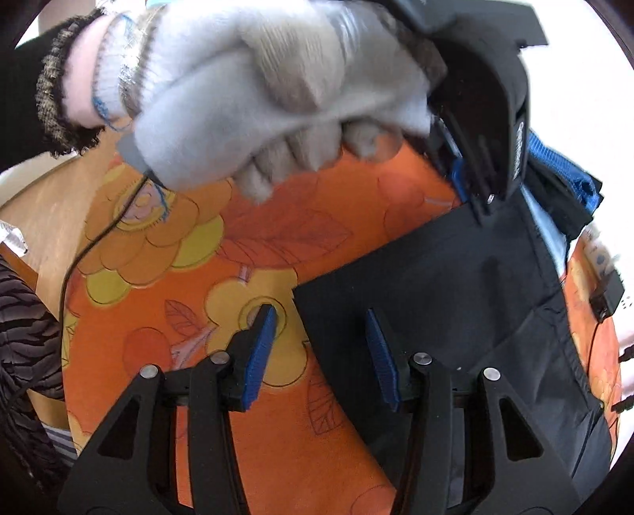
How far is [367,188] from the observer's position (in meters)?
0.183

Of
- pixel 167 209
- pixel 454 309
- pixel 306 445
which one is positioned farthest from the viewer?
pixel 167 209

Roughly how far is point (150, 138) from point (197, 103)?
2.1cm

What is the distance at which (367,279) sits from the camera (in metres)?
0.135

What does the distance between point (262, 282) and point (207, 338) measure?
4.4 cm

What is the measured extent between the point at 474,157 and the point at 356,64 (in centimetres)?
7.8

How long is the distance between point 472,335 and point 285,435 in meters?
0.118

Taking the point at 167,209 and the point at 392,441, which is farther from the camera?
the point at 167,209

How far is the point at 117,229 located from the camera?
0.138 meters

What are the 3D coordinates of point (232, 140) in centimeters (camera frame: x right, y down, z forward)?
(-3.0, -4.0, 7.6)

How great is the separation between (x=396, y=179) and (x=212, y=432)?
0.679 ft

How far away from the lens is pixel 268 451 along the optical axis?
8.6 centimetres

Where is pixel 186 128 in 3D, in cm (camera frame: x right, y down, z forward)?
(-4.6, -4.4, 6.9)

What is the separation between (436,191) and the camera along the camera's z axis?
0.193 metres

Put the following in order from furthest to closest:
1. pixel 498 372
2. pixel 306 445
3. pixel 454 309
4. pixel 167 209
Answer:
pixel 167 209 → pixel 454 309 → pixel 306 445 → pixel 498 372

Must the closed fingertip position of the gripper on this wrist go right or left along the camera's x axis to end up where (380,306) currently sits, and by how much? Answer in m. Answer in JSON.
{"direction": "right", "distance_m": 0.033}

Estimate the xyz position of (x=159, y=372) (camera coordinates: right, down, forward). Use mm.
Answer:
(-55, 41, 65)

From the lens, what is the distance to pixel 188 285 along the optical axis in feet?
0.413

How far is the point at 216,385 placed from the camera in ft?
0.207

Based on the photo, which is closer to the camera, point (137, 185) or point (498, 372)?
point (498, 372)

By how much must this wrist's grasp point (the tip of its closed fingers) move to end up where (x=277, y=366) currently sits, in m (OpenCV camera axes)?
(-0.021, 0.018, -0.020)

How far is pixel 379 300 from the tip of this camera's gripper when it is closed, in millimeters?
34

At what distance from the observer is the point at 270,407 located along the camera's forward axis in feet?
0.323

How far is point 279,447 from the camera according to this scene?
8.8 cm

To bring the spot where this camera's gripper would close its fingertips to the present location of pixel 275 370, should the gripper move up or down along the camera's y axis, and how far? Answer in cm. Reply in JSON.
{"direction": "down", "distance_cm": 2.0}

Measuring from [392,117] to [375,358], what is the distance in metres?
0.099

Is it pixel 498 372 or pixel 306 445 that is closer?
pixel 498 372
